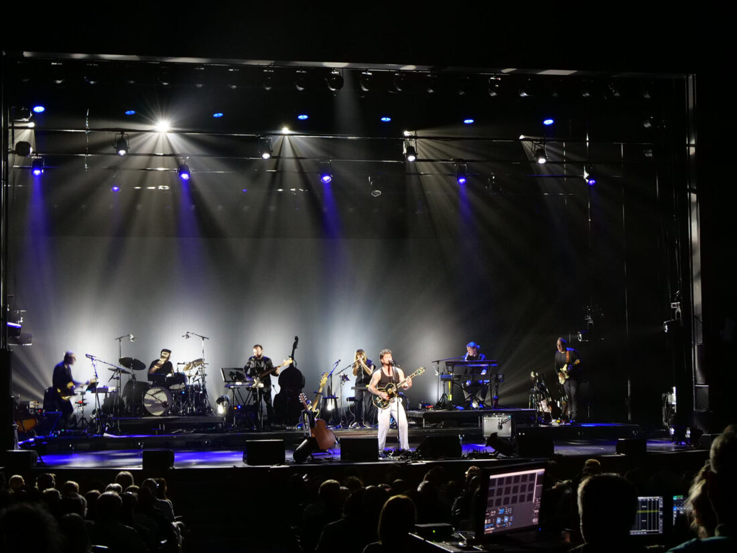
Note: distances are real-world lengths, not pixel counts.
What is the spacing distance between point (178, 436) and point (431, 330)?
720 centimetres

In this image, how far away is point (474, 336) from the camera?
18562 mm

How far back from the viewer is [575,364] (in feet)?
49.6

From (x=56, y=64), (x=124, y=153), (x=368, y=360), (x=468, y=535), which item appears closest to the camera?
(x=468, y=535)

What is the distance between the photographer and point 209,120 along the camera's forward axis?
15.2 meters

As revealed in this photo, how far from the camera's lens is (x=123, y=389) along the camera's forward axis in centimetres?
1569

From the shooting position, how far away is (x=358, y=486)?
658 centimetres

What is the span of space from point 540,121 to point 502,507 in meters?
12.6

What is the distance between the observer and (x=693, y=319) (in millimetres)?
12008

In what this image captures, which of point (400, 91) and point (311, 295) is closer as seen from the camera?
point (400, 91)

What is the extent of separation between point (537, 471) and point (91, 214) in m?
15.2

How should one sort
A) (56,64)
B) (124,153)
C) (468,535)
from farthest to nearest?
(124,153) → (56,64) → (468,535)

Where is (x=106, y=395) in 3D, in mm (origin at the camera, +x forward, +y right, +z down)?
(16125, -5388, 2456)

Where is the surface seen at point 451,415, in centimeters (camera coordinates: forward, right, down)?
(1477, 156, 263)

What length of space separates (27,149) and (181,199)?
4989 millimetres

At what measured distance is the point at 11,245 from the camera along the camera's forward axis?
56.0 ft

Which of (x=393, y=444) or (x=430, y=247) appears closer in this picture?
(x=393, y=444)

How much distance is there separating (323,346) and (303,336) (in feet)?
1.71

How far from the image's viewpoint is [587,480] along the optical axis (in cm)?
268

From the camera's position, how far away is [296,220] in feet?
60.0

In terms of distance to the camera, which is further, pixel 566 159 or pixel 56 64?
pixel 566 159

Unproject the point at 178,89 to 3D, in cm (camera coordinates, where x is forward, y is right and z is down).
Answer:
(1272, -309, -304)

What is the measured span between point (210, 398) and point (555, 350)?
26.1ft
